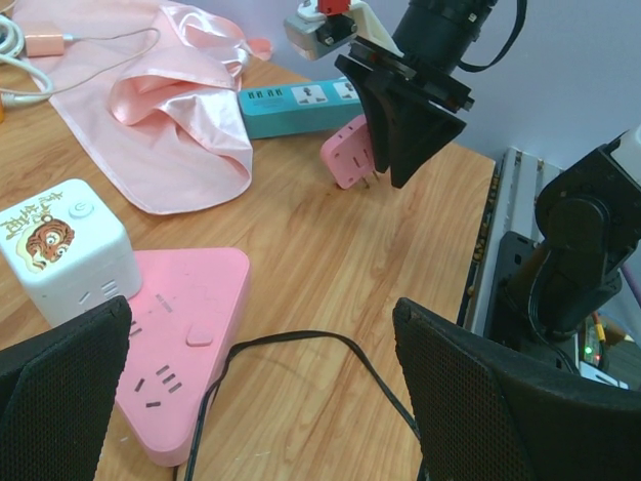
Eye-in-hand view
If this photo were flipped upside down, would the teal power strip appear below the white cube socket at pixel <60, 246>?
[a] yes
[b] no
a
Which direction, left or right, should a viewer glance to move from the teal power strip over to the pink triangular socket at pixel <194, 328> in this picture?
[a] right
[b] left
b
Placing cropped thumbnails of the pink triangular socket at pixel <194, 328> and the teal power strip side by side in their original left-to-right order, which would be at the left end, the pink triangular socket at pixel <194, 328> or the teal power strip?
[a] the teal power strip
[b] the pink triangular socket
b
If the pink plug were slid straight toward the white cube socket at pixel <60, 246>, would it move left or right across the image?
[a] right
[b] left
b
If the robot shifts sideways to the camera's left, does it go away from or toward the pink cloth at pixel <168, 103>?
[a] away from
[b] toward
b
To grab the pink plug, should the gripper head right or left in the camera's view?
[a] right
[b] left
a
